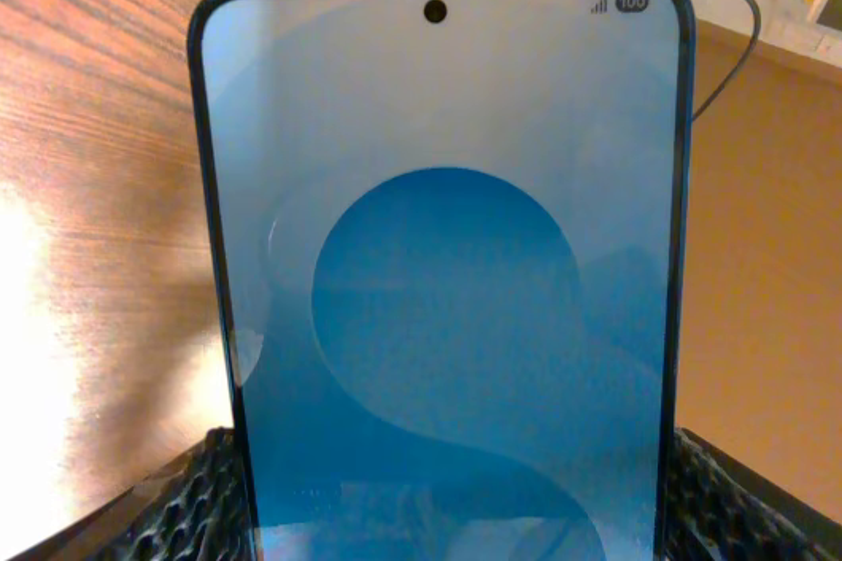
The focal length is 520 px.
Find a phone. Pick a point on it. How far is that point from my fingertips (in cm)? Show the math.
Where the fingertips would meet: pixel (453, 458), depth ≈ 9.5 cm
Phone: pixel (445, 129), depth ≈ 7.8 cm
Forward = object depth − fingertip depth = 7.8 − 9.5 = -1.7 cm
Right of the fingertips ≈ -0.1 cm
Down from the fingertips ≈ -5.6 cm
Total distance = √(forward² + right² + down²) = √((-1.7)² + (-0.1)² + (-5.6)²) = 5.9 cm
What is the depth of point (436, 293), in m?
0.08
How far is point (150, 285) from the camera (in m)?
0.27
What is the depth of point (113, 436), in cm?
30.2
